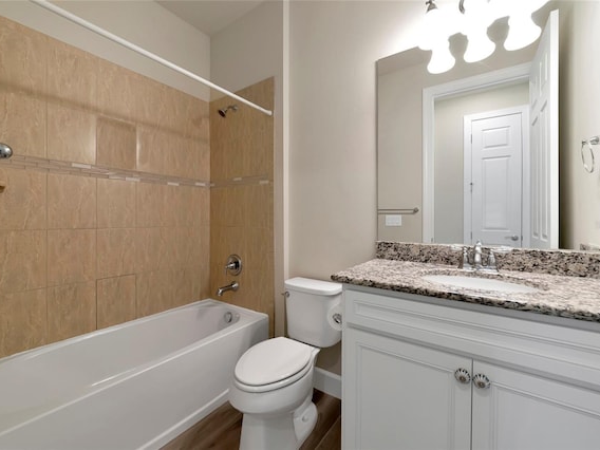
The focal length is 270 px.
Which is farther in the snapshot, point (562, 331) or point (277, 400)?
point (277, 400)

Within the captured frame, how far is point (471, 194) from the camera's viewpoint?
1.31 m

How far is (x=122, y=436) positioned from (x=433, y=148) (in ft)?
6.50

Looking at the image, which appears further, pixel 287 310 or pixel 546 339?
pixel 287 310

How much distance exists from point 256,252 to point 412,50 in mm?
1559

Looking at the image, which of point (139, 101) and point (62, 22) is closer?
point (62, 22)

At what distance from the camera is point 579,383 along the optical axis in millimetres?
693

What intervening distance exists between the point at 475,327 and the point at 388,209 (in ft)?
2.68

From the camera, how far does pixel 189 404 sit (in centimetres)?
145

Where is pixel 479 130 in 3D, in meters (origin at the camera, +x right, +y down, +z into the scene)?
(0.82, -0.44, 1.28)

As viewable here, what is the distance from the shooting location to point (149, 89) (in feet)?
6.28

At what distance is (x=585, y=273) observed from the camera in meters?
1.05

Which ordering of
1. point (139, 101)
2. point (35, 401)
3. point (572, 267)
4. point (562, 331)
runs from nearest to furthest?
1. point (562, 331)
2. point (572, 267)
3. point (35, 401)
4. point (139, 101)

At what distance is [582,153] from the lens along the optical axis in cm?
109

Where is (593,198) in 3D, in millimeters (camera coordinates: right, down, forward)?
(1101, -101, 1050)

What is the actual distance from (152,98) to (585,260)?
8.30 feet

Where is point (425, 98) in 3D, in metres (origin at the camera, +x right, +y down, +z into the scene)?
(0.65, -0.65, 1.43)

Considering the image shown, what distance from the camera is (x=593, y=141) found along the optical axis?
1.03 m

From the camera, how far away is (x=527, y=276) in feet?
3.57

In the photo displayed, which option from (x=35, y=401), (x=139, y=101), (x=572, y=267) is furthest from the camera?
(x=139, y=101)

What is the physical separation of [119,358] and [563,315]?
2.15 metres

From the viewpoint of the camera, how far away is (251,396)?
1.13 m

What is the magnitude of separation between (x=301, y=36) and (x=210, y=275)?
194 cm
